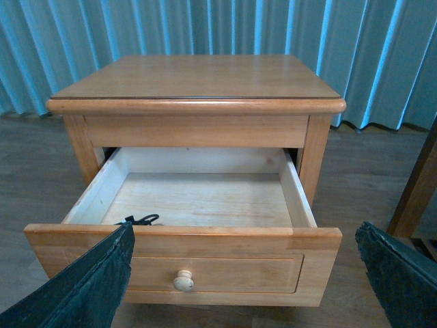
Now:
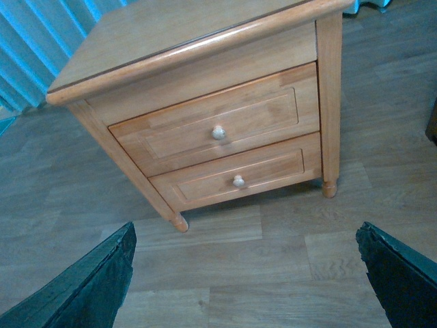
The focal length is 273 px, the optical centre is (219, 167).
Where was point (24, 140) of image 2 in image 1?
out of view
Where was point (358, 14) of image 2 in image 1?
[338, 127]
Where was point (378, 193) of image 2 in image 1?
[331, 291]
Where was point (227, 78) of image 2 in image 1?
[221, 138]
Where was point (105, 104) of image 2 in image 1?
[100, 127]
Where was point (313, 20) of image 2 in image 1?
[308, 114]
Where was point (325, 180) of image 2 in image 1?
hidden
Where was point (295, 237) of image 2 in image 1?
[243, 317]
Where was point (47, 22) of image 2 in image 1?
[67, 46]
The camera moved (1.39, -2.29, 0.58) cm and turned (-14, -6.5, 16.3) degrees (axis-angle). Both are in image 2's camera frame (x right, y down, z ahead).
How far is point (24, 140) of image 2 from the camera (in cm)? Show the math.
In image 1: out of view, so can't triangulate
Estimated depth ≈ 152.9 cm
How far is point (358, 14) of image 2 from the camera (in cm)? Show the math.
In image 1: (338, 127)
Lens distortion: small
Corrected for the turn = (338, 127) rotated by (14, 6.5, -16.3) degrees = (360, 8)
Disparity in y = 8 - 14 = -6 px, too small to triangulate
Estimated depth ≈ 131.0 cm
